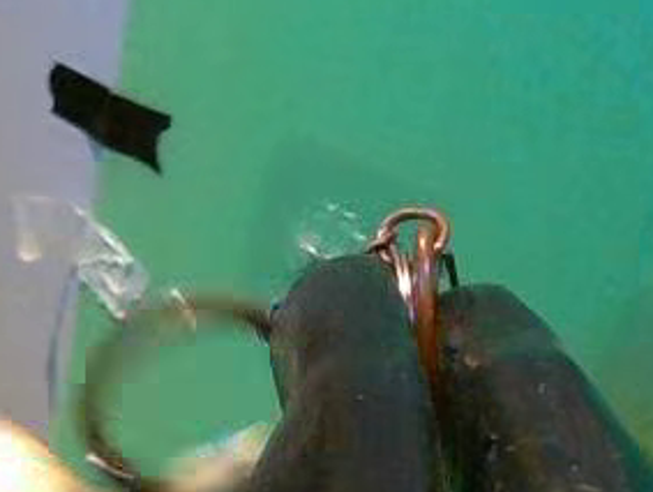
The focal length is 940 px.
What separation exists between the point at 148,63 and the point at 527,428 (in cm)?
27.5

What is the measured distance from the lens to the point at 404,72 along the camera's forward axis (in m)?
0.24

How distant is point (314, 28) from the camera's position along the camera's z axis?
263 millimetres

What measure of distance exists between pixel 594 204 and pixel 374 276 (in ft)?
0.45

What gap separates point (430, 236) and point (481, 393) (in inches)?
1.55

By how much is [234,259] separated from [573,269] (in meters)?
0.11

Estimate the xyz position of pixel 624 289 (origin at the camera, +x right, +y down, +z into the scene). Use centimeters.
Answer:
(6.7, 1.0, 20.9)

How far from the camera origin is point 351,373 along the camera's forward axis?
7.0 cm

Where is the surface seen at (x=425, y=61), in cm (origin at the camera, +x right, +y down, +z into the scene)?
(2.5, -4.7, 23.9)

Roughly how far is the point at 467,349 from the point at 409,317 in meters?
0.01

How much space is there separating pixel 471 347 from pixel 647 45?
5.74 inches

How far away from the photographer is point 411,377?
0.07 m

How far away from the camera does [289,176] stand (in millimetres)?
274

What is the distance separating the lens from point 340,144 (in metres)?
0.26

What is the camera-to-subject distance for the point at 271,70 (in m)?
0.28

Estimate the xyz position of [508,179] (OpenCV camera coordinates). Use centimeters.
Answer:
(4.4, -1.6, 22.5)

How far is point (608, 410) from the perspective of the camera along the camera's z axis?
0.223 feet

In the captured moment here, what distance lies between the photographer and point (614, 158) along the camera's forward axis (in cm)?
20.8
